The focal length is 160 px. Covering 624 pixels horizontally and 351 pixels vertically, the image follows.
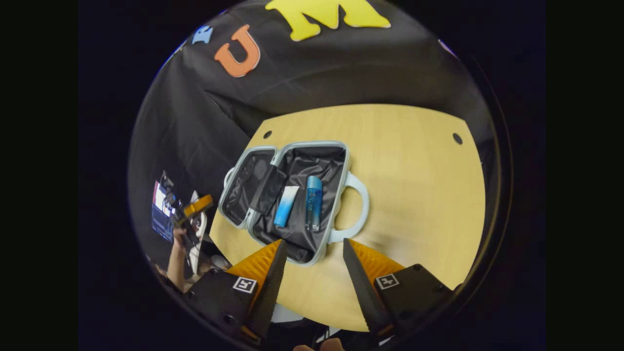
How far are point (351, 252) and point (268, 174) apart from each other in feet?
1.227

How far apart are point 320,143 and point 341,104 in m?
0.313

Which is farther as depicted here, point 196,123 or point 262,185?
point 196,123

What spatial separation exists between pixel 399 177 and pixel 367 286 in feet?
1.084

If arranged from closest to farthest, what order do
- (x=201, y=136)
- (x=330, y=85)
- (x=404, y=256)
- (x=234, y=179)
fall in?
(x=404, y=256)
(x=330, y=85)
(x=234, y=179)
(x=201, y=136)

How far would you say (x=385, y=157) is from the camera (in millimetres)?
382

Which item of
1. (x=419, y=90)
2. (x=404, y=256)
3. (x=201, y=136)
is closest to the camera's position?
(x=404, y=256)

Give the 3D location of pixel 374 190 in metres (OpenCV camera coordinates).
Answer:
(0.151, 0.034, 0.356)

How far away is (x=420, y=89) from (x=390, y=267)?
22.43 inches

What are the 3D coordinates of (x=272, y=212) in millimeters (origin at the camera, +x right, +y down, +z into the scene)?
(-119, 112, 434)

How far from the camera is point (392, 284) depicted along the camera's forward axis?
0.204 ft

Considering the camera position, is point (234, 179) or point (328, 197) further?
point (234, 179)

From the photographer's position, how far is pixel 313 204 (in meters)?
0.368

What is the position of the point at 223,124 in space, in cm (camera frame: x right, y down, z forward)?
(-58.2, -40.1, 82.3)

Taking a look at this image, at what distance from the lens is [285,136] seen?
66.0 cm

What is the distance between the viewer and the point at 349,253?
0.431ft

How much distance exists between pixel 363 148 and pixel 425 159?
0.620 ft

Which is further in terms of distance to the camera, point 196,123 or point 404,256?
point 196,123

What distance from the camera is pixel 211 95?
70.1 centimetres

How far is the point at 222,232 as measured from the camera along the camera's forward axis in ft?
1.807

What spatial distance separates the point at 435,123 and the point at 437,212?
33.1 cm

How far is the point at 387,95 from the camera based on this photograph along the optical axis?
1.429 ft

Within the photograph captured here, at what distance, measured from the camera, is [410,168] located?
1.092 ft
